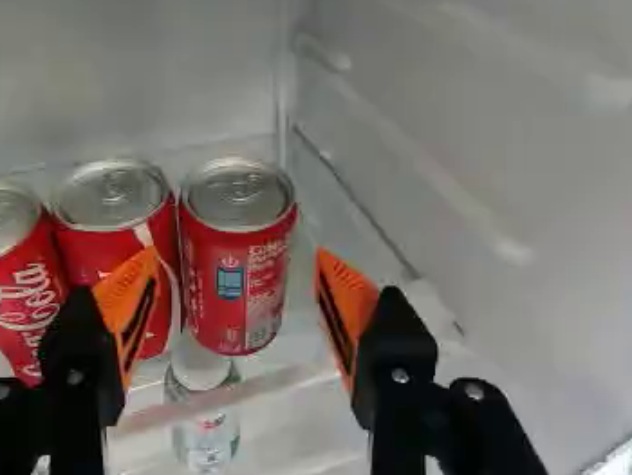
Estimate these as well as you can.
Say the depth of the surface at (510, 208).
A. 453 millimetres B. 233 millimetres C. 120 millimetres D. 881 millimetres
B. 233 millimetres

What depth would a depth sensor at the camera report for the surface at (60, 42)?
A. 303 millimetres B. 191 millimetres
A. 303 millimetres

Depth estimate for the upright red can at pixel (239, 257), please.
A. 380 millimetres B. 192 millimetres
B. 192 millimetres

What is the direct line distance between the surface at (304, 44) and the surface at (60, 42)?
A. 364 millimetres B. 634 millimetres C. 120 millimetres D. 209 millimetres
D. 209 millimetres

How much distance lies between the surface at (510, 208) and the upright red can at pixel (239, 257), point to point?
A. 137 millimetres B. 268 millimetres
A. 137 millimetres

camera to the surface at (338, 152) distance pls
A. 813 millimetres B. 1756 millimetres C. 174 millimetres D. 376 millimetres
D. 376 millimetres

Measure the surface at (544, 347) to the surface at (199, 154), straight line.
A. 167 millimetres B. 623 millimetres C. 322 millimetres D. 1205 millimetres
C. 322 millimetres

